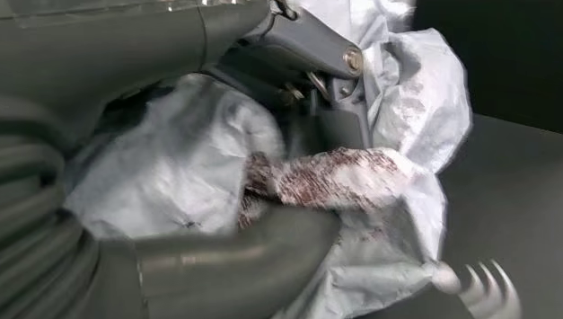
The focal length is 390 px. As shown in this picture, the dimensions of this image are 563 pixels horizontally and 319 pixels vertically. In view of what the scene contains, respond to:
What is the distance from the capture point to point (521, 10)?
0.765 feet

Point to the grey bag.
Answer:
(408, 106)

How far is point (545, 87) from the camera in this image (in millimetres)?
243

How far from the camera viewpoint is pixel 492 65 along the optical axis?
0.256m

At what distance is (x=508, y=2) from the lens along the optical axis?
23.5 centimetres
